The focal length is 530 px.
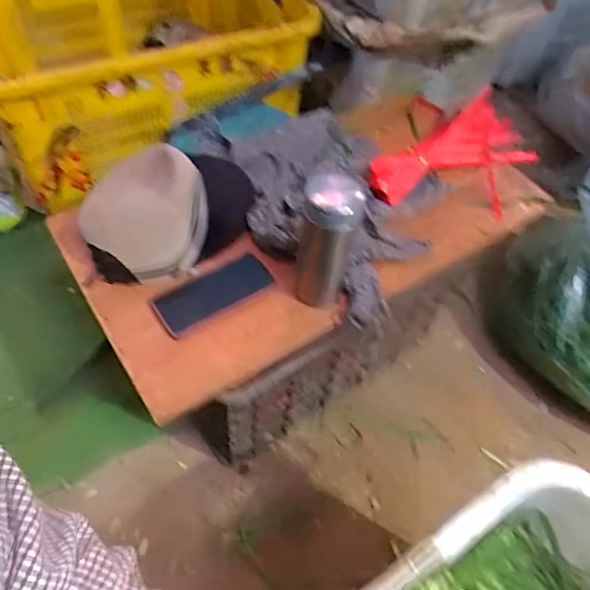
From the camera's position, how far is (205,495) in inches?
33.82

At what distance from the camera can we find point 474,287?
3.562 ft

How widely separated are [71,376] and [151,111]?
0.530m

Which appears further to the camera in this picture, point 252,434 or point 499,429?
point 499,429

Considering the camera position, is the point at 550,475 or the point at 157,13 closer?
the point at 550,475

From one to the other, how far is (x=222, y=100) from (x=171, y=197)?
0.479 meters

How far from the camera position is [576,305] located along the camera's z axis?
37.69 inches

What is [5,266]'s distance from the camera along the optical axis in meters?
1.086

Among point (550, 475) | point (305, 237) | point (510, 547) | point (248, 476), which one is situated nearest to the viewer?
point (550, 475)

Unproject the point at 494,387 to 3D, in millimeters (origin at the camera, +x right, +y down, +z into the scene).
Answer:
(393, 183, 1040)

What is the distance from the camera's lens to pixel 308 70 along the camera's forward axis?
3.680 ft

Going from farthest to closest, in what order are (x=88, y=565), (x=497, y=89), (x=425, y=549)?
(x=497, y=89) → (x=425, y=549) → (x=88, y=565)

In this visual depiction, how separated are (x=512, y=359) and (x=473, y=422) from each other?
145 mm

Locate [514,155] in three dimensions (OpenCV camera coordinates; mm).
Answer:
(423, -269, 1016)

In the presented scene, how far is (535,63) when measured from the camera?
1713 mm

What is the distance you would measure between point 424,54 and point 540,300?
2.187 feet

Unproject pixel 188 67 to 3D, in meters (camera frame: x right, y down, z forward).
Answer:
(-0.215, -0.459, 1.063)

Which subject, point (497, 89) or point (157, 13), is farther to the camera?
point (497, 89)

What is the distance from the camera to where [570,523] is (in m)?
0.540

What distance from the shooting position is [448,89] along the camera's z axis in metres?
1.233

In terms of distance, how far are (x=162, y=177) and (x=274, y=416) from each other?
0.424 meters

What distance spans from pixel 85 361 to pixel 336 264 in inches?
20.21

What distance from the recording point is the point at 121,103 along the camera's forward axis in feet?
3.264
